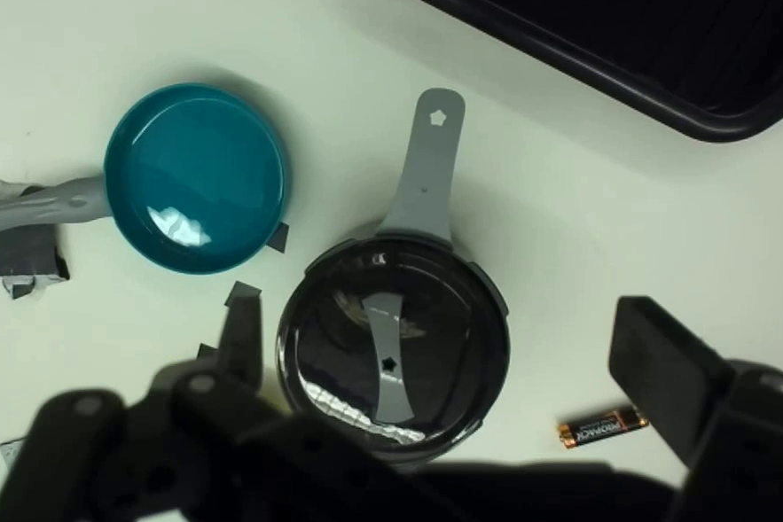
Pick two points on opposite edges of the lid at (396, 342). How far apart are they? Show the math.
Physical span ≈ 10.9 cm
Edges: (300, 284), (493, 401)
Span in the image = √((493 − 300)² + (401 − 284)²) = 226 px
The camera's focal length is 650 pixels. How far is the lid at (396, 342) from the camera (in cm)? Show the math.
Distance from the camera = focal length × physical span ÷ span in the image = 650 × 10.9 ÷ 226 = 31.3 cm
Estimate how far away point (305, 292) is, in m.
0.32
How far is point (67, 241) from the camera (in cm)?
43.6
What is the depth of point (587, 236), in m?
0.38
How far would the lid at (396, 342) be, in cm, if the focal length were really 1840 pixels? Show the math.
Distance from the camera = focal length × physical span ÷ span in the image = 1840 × 10.9 ÷ 226 = 88.7 cm
